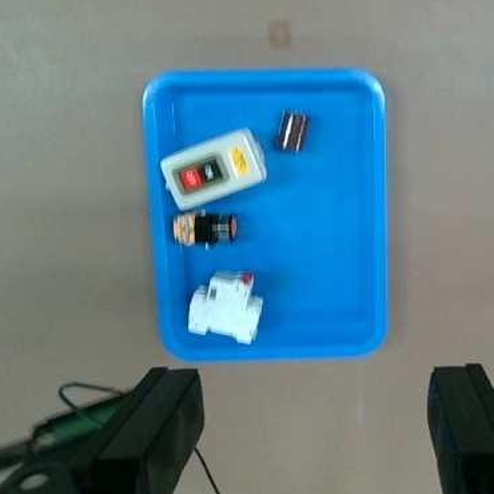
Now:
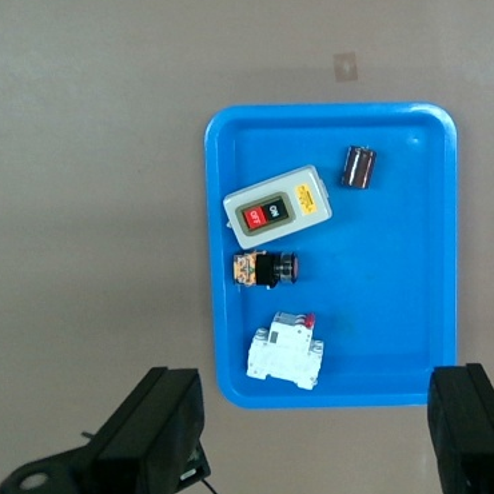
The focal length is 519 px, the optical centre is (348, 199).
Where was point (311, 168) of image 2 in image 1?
[245, 131]
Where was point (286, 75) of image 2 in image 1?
[222, 41]
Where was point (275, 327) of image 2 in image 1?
[214, 284]
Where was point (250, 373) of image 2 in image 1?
[191, 328]
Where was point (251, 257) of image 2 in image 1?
[191, 218]
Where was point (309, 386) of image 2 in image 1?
[248, 340]
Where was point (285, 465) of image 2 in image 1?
[228, 415]
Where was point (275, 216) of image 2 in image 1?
[210, 178]
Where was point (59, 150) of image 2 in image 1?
[1, 114]
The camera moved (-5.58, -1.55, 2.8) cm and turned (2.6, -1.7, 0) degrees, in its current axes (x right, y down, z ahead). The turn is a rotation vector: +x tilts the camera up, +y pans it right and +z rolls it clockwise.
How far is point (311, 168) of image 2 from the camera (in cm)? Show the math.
Same point in image 1: (245, 131)
Lens distortion: small
Without the rotation = (245, 131) rotated by (-2.6, 1.7, 0) degrees = (261, 155)
Shift in x = 261 - 311 = -50 px
Pixels from centre = 261 - 348 = -87 px
Depth = (focal length · move right - pixels from centre · move ahead) / shift = (519 · (-5.58) - (-87) · 2.8) / (-50) = (-2896.02 - (-243.6)) / (-50) = -2652.42 / (-50) = 53.0 cm
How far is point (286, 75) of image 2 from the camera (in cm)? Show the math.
Same point in image 1: (222, 41)
Lens distortion: small
Without the rotation = (222, 41) rotated by (-2.6, 1.7, 0) degrees = (240, 67)
Shift in x = 240 - 286 = -46 px
Pixels from centre = 240 - 348 = -108 px
Depth = (focal length · move right - pixels from centre · move ahead) / shift = (519 · (-5.58) - (-108) · 2.8) / (-46) = (-2896.02 - (-302.4)) / (-46) = -2593.62 / (-46) = 56.4 cm
